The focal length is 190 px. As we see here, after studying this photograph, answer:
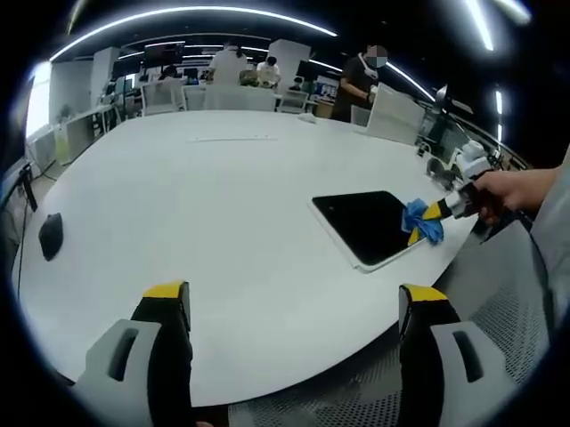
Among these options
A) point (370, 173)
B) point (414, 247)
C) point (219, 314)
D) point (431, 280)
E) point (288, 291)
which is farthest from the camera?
point (370, 173)

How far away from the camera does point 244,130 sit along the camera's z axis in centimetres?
71.9

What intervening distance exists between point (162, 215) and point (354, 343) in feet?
1.105

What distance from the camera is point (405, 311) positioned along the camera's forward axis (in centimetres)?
8.2

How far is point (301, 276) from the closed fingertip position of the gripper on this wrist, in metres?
0.103

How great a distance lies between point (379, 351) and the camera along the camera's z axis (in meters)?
0.145

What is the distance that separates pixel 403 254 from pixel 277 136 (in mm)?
644

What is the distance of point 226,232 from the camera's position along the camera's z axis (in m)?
0.264

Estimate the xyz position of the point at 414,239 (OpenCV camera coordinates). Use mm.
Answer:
(232, 49, 301)

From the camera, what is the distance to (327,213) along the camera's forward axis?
330 mm

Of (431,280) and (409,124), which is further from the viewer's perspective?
(409,124)

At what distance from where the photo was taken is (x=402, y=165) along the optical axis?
73.9 cm

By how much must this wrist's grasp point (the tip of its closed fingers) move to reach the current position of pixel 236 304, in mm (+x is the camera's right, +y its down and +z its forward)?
(-57, 46, 54)

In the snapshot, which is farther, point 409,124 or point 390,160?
point 409,124

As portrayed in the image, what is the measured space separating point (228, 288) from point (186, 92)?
1676mm

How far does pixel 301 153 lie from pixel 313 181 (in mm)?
199

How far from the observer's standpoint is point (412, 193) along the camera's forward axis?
0.491 metres

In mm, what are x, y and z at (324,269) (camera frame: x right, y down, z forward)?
(42, 72, 236)

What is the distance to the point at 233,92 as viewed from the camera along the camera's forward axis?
3.583 feet

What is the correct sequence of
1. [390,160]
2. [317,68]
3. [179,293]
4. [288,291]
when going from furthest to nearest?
1. [317,68]
2. [390,160]
3. [288,291]
4. [179,293]

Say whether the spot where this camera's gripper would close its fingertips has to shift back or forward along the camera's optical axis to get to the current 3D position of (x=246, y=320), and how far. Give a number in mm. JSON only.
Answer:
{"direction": "forward", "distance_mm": 42}

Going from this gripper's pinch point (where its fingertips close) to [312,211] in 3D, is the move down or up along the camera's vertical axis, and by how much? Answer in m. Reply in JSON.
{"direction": "up", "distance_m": 0.055}

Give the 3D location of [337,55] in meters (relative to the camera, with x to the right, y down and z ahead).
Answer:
(1.203, -4.140, 3.528)

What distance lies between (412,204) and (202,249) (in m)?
0.399

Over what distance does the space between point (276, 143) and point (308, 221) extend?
44.1cm

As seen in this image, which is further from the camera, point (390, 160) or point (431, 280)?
point (390, 160)

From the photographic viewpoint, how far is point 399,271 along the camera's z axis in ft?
0.796
